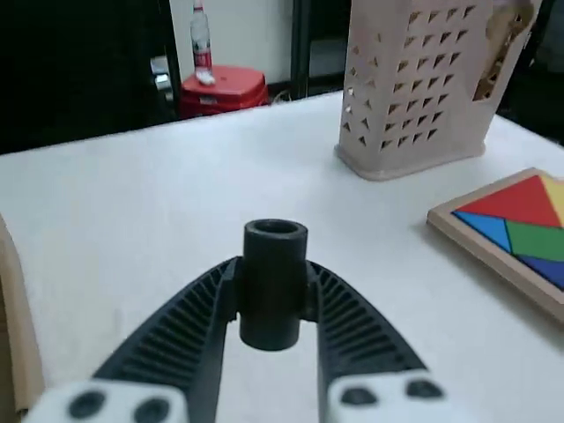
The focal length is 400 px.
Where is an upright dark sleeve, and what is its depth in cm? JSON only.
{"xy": [274, 282], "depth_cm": 11.9}
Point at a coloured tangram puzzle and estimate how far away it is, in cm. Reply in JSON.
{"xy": [520, 233], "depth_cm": 27.1}
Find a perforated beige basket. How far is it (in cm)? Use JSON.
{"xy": [427, 79], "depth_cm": 30.0}
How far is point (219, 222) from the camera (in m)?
0.303
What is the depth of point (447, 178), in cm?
35.0
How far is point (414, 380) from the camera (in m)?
0.079
